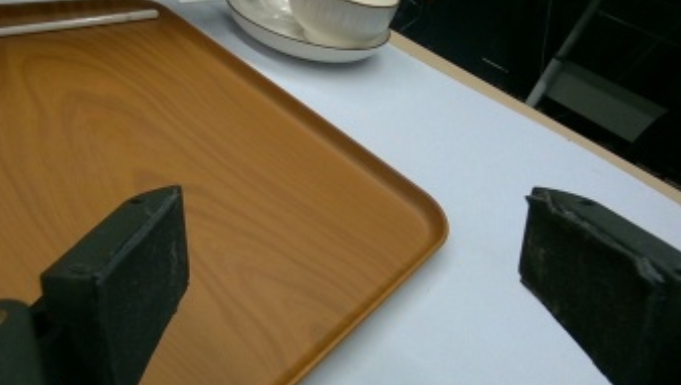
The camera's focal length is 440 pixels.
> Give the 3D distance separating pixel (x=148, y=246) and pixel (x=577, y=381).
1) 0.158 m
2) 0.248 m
2) 0.248 m
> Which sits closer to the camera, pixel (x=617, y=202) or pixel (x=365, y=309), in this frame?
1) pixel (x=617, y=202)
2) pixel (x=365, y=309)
2) pixel (x=365, y=309)
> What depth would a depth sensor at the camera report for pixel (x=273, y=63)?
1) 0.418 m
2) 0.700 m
1) 0.418 m
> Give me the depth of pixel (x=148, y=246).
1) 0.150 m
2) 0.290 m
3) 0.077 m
3) 0.077 m
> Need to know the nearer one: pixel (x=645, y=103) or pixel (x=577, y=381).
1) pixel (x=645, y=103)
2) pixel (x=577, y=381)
2) pixel (x=577, y=381)
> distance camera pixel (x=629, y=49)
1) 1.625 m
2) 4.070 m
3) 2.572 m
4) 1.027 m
1) 1.625 m
